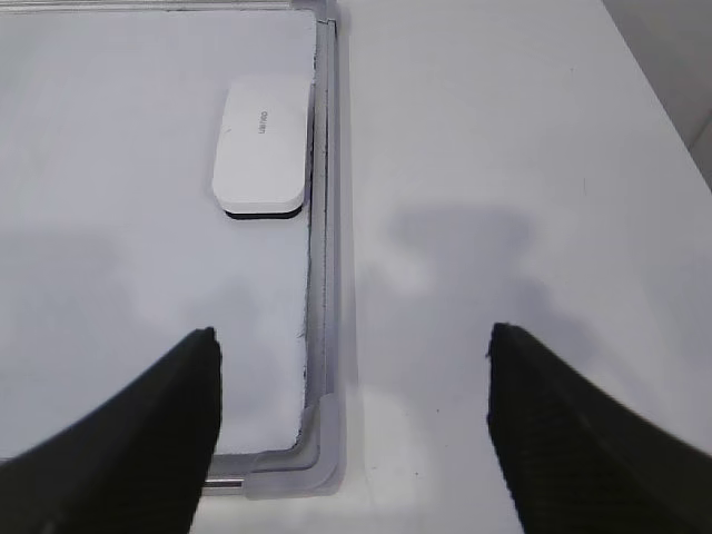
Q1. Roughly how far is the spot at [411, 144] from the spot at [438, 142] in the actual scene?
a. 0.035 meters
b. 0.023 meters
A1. b

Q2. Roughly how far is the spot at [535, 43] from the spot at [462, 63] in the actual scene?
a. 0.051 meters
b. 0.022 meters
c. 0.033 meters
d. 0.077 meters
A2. d

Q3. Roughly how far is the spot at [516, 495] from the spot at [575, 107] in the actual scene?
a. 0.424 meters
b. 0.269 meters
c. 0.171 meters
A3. a

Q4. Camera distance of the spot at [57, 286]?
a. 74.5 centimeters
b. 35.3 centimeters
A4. b

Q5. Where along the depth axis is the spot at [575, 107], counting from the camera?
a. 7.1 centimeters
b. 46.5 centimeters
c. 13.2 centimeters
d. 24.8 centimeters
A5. b

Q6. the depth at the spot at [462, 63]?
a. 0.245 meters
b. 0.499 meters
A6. b

